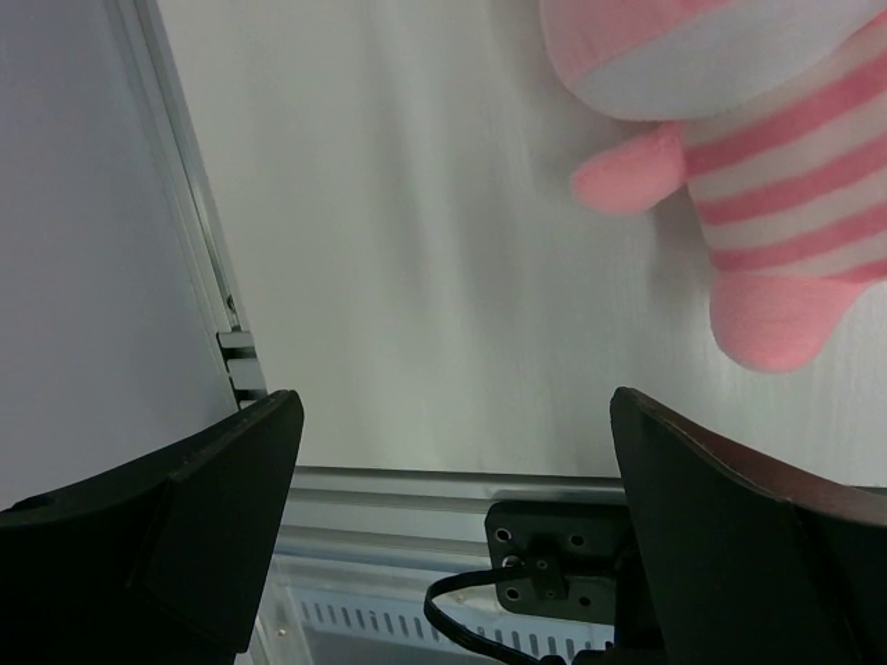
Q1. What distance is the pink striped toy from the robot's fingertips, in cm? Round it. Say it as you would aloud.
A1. twelve centimetres

